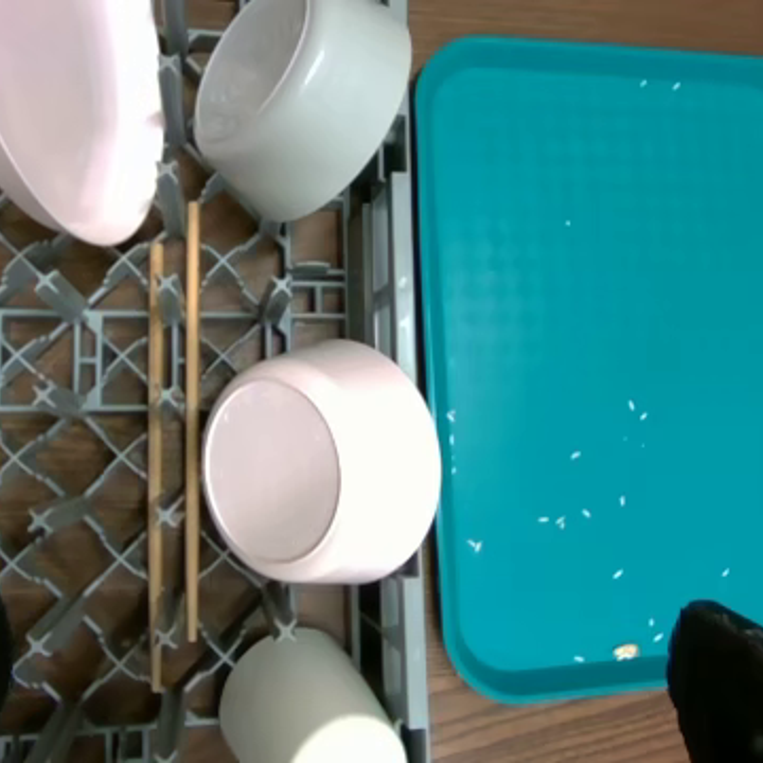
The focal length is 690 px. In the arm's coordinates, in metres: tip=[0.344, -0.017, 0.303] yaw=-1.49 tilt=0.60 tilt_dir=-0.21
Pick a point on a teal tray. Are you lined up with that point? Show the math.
Teal tray: pixel (634, 325)
Where the gripper would land if it went straight down: (243, 514)
Gap right in the image ≈ 0.255 m
Gap up in the image ≈ 0.117 m
Image right, in the arm's axes = (cos(yaw), sin(yaw)) = (cos(-1.49), sin(-1.49)) = (0.081, -0.997)
Image up, in the arm's axes = (-sin(yaw), cos(yaw)) = (0.997, 0.081)
Move = gap right × image right + gap up × image up = 0.255 × (0.081, -0.997) + 0.117 × (0.997, 0.081) = (0.137, -0.245) m
New position = tip + move = (0.344, -0.017) + (0.137, -0.245) = (0.481, -0.262) m
Distance to move = √(0.137² + (-0.245)²) = 0.281 m
Lined up (within 0.02 m)? 0.281 ≥ 0.02, so no
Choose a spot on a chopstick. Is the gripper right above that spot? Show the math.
Chopstick: pixel (193, 210)
Where the gripper would land if it went straight down: (243, 514)
Gap right in the image ≈ -0.029 m
Gap up in the image ≈ 0.165 m
Image right, in the arm's axes = (cos(yaw), sin(yaw)) = (cos(-1.49), sin(-1.49)) = (0.081, -0.997)
Image up, in the arm's axes = (-sin(yaw), cos(yaw)) = (0.997, 0.081)
Move = gap right × image right + gap up × image up = -0.029 × (0.081, -0.997) + 0.165 × (0.997, 0.081) = (0.162, 0.042) m
New position = tip + move = (0.344, -0.017) + (0.162, 0.042) = (0.506, 0.025) m
Distance to move = √(0.162² + 0.042²) = 0.167 m
Lined up (within 0.02 m)? 0.167 ≥ 0.02, so no
